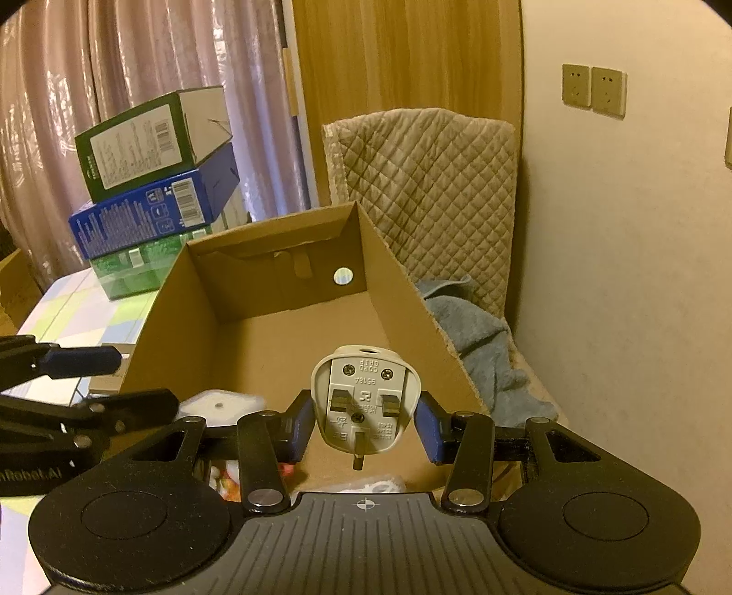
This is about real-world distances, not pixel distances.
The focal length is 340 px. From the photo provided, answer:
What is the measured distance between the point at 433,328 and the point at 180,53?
5.105ft

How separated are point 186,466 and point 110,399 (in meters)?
0.09

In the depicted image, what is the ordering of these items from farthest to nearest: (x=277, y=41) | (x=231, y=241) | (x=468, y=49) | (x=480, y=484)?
(x=277, y=41) > (x=468, y=49) > (x=231, y=241) > (x=480, y=484)

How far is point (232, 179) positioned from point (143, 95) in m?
1.07

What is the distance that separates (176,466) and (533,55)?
0.88 metres

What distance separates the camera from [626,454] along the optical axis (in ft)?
1.75

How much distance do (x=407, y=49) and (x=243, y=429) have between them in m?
0.73

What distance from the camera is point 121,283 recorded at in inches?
19.94

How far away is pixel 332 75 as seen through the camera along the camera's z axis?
1.787 feet

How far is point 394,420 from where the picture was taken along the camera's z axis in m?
0.14

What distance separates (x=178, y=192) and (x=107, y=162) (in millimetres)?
142

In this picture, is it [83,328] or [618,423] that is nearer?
[83,328]

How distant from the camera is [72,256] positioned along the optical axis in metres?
1.34

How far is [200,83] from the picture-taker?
3.515 feet

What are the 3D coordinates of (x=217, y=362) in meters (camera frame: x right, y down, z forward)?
(-0.175, 0.054, 0.380)

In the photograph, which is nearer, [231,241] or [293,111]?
[231,241]

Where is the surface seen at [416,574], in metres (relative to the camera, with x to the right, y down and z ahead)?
(0.008, 0.038, 0.040)

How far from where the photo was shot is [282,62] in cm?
107.5

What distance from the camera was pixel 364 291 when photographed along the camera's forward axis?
45.8 centimetres

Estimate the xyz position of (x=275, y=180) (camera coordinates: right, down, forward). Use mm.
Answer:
(-420, -636, 1478)

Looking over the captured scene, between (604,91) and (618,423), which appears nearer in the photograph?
(604,91)

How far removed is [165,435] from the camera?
0.252 feet

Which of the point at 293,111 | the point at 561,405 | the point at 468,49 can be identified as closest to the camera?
the point at 468,49
